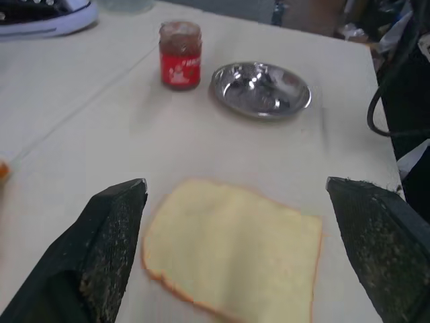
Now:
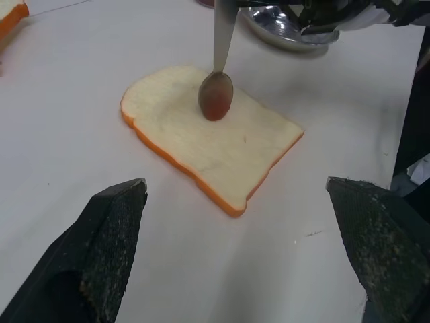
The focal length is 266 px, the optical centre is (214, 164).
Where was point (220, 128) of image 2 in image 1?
[248, 251]
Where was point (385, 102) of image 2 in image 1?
[373, 148]
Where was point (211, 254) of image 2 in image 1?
out of view
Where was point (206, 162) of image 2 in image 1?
[251, 303]
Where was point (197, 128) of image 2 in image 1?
[225, 258]
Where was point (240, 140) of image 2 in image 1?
[273, 260]
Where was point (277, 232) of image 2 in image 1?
out of view
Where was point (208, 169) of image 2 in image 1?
[257, 312]
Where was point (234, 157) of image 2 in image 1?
[275, 285]
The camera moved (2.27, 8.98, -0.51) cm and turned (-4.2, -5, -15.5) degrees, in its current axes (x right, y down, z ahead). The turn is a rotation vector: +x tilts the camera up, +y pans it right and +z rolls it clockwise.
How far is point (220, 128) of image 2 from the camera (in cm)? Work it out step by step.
Same point in image 1: (248, 251)
Lens distortion: small
Corrected for the turn = (248, 251) rotated by (4.2, 5, 15.5) degrees = (249, 240)
Parallax in y = 240 - 128 = 112 px
Pixels from centre = 240 - 164 = 76 px
Depth = (focal length * move down - pixels from centre * move ahead) / parallax = (266 * 8.98 - 76 * (-0.51)) / 112 = (2388.68 - (-38.76)) / 112 = 2427.44 / 112 = 21.7 cm
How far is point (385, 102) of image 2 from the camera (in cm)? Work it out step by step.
Same point in image 1: (373, 148)
Lens distortion: small
Corrected for the turn = (373, 148) rotated by (4.2, 5, 15.5) degrees = (407, 176)
Parallax in y = 176 - 102 = 74 px
Pixels from centre = 176 - 164 = 12 px
Depth = (focal length * move down - pixels from centre * move ahead) / parallax = (266 * 8.98 - 12 * (-0.51)) / 74 = (2388.68 - (-6.12)) / 74 = 2394.8 / 74 = 32.4 cm
